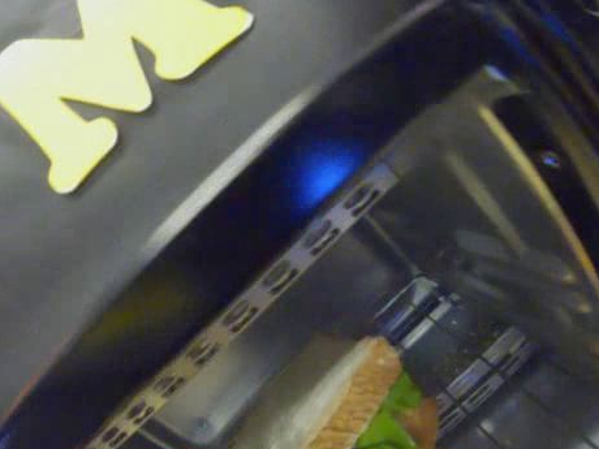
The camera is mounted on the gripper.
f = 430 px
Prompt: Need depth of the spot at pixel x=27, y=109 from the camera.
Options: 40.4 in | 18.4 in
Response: 18.4 in

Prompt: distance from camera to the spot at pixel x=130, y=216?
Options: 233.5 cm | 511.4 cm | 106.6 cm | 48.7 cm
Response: 48.7 cm

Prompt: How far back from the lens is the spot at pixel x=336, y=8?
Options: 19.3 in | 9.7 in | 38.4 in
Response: 19.3 in

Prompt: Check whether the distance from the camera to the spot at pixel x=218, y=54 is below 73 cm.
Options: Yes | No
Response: Yes

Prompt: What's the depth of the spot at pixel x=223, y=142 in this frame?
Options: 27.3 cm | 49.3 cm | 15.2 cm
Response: 49.3 cm

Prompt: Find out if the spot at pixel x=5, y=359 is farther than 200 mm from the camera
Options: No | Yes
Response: Yes

